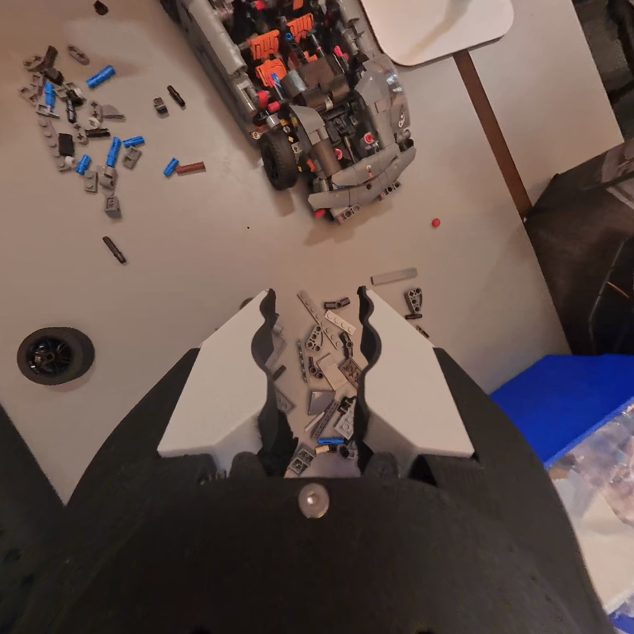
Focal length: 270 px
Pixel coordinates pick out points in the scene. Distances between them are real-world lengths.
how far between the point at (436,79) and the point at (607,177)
18.2 cm
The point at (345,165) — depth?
22.8 cm
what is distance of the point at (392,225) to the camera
26.3 cm
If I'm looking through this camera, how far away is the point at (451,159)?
27.5 cm
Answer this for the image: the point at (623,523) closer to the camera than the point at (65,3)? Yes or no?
yes
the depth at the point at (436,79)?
27.2 cm
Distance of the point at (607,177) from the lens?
22.6 cm
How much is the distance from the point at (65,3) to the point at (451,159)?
35.5 cm
